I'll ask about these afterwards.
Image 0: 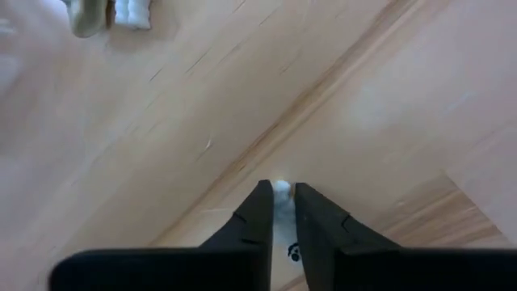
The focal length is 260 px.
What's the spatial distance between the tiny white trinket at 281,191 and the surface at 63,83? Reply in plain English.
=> Approximately 11.7 centimetres.
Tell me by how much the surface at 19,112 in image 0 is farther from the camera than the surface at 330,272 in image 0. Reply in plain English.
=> By about 6.7 centimetres.
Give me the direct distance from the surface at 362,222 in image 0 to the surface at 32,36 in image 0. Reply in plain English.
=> Close to 17.7 centimetres.
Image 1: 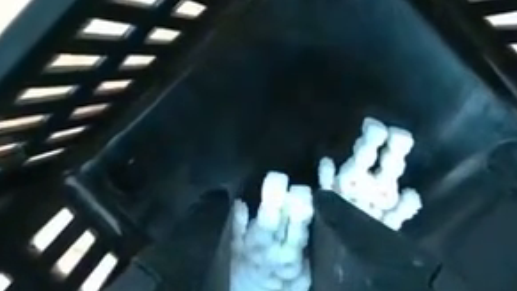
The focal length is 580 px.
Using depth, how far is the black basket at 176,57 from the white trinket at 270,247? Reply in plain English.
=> It comes to 4.1 centimetres.
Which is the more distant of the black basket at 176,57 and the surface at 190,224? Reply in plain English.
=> The black basket at 176,57, it's more distant.
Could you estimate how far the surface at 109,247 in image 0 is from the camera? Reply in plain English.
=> The camera is 13.4 centimetres from the surface at 109,247 in image 0.
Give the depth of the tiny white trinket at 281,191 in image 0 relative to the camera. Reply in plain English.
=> 11.2 centimetres or so.
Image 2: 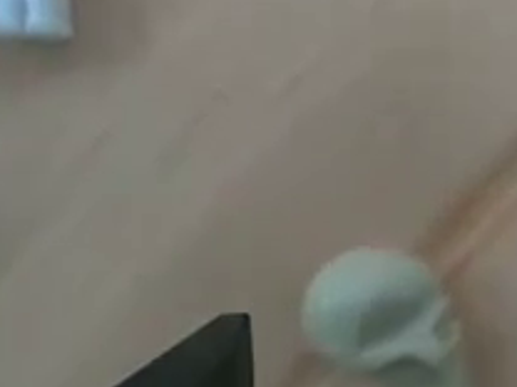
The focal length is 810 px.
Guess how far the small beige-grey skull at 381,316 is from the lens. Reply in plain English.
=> Somewhere near 12.0 centimetres.
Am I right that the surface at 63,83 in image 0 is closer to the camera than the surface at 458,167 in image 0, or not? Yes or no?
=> No.
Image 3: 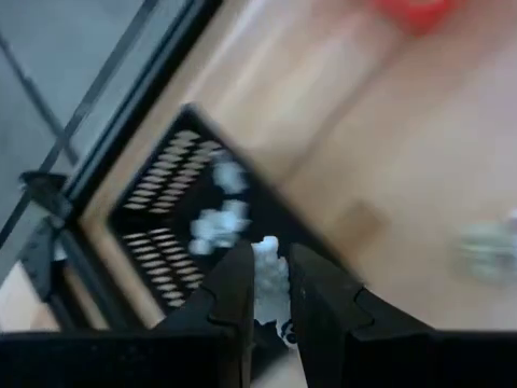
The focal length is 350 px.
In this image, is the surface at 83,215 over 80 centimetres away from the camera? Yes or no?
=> No.
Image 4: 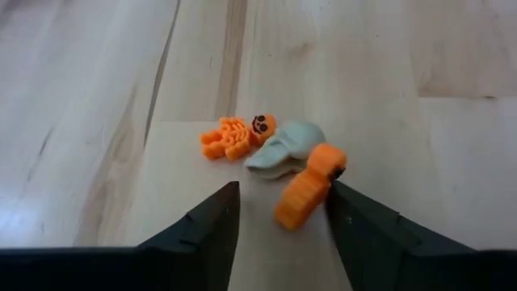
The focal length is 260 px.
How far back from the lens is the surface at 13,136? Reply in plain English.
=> I'd estimate 12.9 centimetres.
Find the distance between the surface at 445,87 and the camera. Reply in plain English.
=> 11.3 centimetres.
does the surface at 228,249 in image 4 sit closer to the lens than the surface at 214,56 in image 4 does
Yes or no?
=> Yes.
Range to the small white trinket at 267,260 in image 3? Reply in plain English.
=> Close to 11.2 centimetres.
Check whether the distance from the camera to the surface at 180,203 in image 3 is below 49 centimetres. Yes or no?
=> Yes.
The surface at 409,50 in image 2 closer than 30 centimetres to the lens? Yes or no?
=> Yes.
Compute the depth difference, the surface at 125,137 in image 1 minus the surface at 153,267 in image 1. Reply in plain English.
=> Just about 4.8 centimetres.
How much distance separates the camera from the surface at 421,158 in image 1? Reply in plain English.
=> About 12.0 centimetres from the camera.
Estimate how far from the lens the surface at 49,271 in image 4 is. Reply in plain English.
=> It's roughly 3.6 centimetres from the lens.
